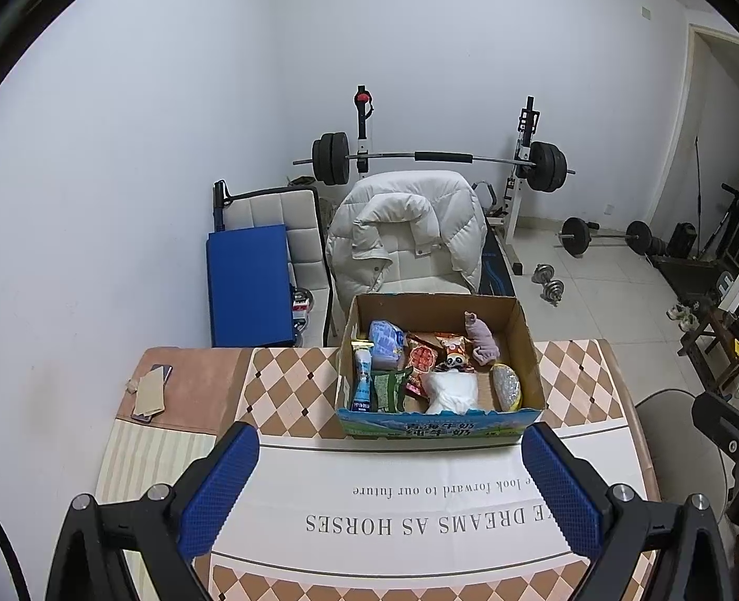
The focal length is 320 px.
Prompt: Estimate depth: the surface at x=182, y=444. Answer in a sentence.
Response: From the look of it, the surface at x=182, y=444 is 0.518 m from the camera.

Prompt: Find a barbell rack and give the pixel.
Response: x=439, y=157

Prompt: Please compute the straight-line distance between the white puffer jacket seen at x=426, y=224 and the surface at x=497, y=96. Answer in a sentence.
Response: Between the white puffer jacket seen at x=426, y=224 and the surface at x=497, y=96, the distance is 1.312 m.

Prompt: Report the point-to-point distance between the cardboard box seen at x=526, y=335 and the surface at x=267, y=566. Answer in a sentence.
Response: The Euclidean distance from the cardboard box seen at x=526, y=335 to the surface at x=267, y=566 measures 0.601 m.

